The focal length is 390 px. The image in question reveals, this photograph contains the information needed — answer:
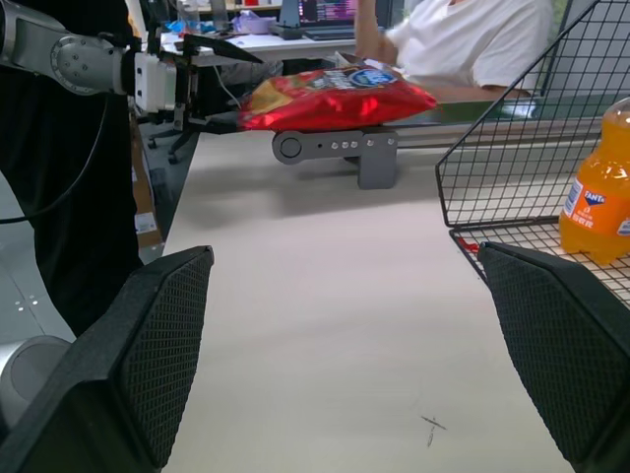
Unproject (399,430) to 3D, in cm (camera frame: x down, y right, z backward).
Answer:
(11.0, 4.9, -21.6)

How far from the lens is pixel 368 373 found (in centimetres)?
24.7

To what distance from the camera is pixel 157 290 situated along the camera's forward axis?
0.071m

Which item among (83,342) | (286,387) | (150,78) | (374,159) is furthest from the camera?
(374,159)

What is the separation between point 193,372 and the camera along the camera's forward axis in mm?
84

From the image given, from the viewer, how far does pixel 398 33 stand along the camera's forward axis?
0.998 m

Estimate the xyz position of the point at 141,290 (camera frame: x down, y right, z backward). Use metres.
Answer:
(0.010, -0.031, -0.071)

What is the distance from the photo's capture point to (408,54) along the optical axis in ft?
3.237

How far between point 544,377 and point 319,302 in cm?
23.3

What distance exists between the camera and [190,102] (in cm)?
40.5

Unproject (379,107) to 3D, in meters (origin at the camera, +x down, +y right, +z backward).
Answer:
(-0.134, 0.072, -0.412)

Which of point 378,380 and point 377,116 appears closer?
point 378,380

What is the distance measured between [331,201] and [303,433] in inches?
10.67

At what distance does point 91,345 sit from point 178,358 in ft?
0.063

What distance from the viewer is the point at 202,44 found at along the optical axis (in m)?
0.414

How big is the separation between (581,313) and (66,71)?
45.7cm

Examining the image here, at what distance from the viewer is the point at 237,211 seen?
426mm

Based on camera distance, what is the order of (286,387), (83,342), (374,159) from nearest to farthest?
(83,342), (286,387), (374,159)

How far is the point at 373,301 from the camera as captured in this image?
0.304 m

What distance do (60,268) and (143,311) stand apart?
0.909 m

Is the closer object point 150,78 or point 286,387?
point 286,387

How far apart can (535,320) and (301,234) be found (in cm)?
31.5

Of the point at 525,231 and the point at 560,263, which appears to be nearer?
the point at 560,263
